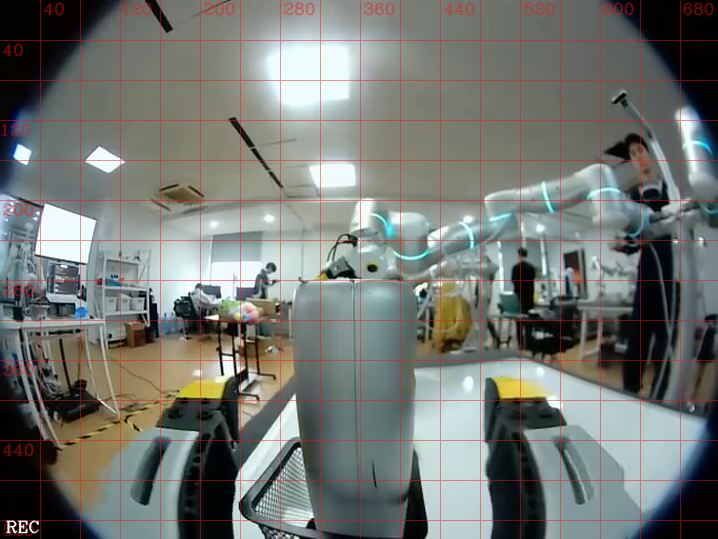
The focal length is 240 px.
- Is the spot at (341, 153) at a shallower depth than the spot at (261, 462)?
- No
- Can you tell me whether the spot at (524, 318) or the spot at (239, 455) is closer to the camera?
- The spot at (239, 455)
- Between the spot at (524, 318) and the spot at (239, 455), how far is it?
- 2.24m
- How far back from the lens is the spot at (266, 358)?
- 3.21m
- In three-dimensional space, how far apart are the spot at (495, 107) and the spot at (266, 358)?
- 4.25m
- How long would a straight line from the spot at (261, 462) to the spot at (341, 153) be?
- 2.96m
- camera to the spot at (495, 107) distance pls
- 1.56m
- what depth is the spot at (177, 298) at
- 4.03m
